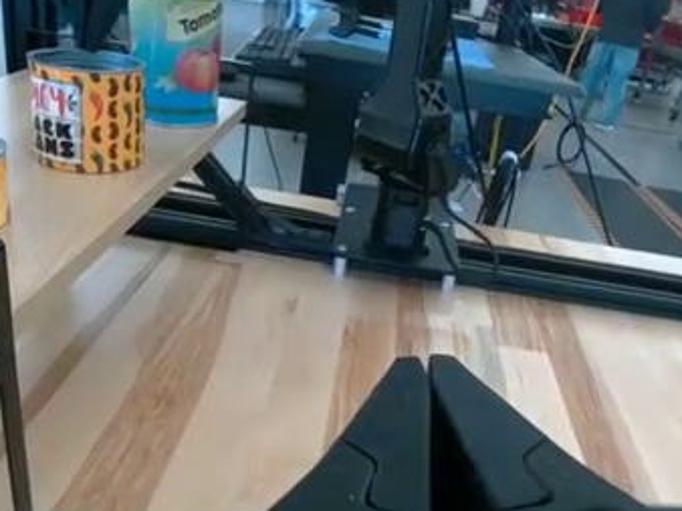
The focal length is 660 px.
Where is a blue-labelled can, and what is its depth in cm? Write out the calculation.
Position in the image: (176, 3)
Edge pixels: (132, 50), (220, 50)
Span in the image = 220 - 132 = 88 px
Actual span: about 6.1 cm
Distance from the camera = focal length * actual span / span in the image = 660 * 6.1 / 88 = 45.7 cm
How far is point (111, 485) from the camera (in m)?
0.363
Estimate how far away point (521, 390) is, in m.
0.508
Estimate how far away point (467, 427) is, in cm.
7.8
